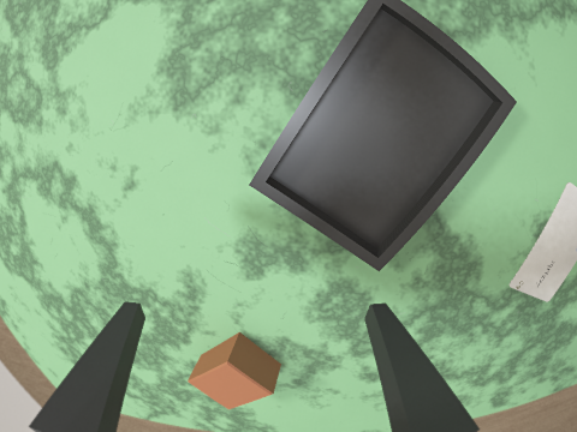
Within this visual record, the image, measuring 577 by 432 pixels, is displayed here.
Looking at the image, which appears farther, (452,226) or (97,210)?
(97,210)

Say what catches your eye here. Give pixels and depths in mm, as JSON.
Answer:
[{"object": "block", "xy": [236, 372], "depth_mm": 213}, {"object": "card", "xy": [558, 244], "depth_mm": 168}, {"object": "tray", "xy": [384, 132], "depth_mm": 160}]

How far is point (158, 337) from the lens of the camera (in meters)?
0.266

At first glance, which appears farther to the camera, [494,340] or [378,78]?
[494,340]

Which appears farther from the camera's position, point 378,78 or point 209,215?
point 209,215

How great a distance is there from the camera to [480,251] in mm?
182

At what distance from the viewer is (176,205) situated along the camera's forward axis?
7.93 inches

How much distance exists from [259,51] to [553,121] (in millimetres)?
183

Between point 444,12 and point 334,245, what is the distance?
6.03 inches

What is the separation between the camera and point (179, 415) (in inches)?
13.19

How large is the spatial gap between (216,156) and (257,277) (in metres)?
0.088

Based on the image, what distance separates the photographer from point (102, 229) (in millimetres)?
222

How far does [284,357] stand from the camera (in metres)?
0.247

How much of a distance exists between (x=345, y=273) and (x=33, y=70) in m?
0.286

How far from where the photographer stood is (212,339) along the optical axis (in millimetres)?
252

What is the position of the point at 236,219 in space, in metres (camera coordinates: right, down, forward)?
(-0.033, 0.002, 0.199)

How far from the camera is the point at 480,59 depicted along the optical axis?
136 millimetres

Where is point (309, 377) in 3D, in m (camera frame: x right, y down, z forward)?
(0.022, 0.144, 0.254)
